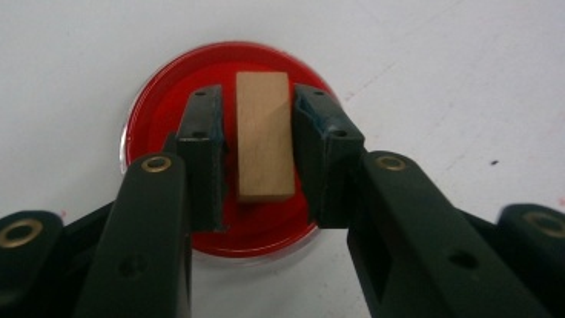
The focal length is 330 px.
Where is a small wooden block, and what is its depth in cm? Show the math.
Position in the image: (264, 135)
Opposite edges: (263, 70), (266, 201)
Size in pixels = √((266 - 263)² + (201 - 70)²) = 131 px
Actual size ≈ 3.8 cm
Depth = focal length · actual size / size in pixels = 330 · 3.8 / 131 = 9.6 cm
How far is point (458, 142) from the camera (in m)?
0.133
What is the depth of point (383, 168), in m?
0.068
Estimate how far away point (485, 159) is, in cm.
13.2
